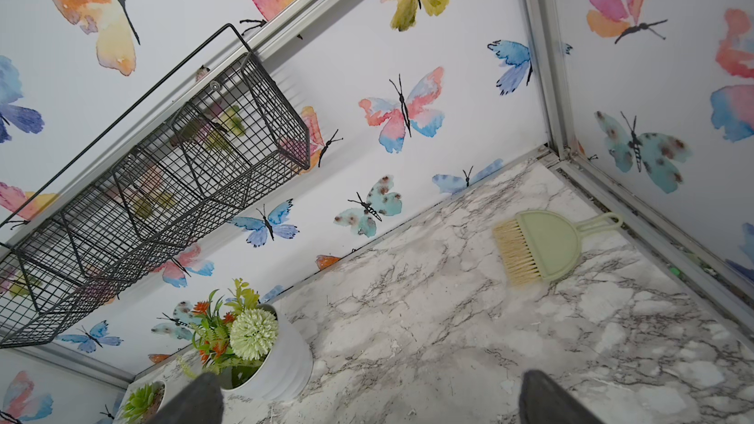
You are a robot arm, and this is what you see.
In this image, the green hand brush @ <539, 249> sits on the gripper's right.
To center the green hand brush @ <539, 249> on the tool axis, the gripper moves 25.0 centimeters right and 14.7 centimeters down.
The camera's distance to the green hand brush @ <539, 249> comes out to 43.9 centimeters.
